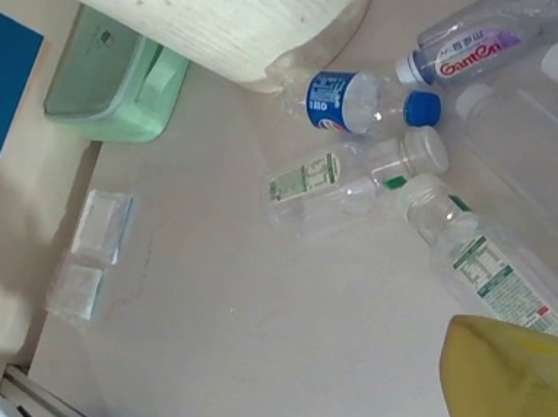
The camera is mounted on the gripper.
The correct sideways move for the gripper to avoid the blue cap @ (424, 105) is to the left.
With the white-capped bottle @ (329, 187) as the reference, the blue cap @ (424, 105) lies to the right in the picture.
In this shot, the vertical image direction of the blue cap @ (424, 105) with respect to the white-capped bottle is up.
